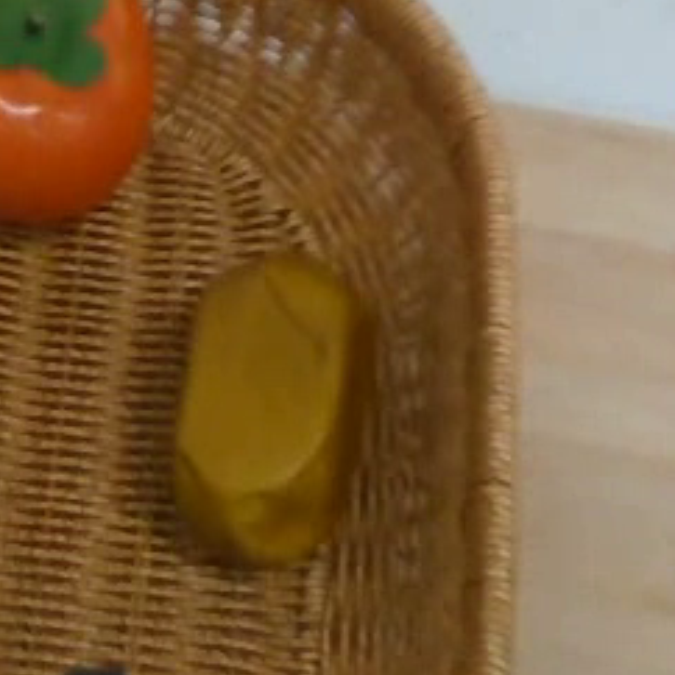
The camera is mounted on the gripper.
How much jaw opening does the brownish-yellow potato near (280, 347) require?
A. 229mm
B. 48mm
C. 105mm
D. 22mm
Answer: B
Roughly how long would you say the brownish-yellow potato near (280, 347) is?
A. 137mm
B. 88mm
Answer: B
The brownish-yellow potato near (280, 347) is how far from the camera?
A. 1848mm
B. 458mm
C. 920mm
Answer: B
